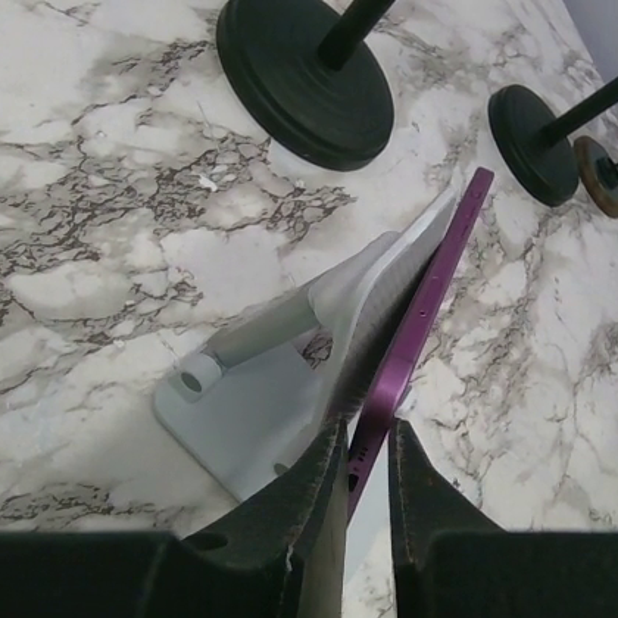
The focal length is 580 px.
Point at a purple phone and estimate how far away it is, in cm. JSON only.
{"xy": [396, 368], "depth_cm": 14.0}
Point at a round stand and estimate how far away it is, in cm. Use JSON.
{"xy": [520, 114], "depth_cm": 48.6}
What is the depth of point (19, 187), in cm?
20.6
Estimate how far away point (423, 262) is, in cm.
16.4
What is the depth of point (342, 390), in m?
0.152
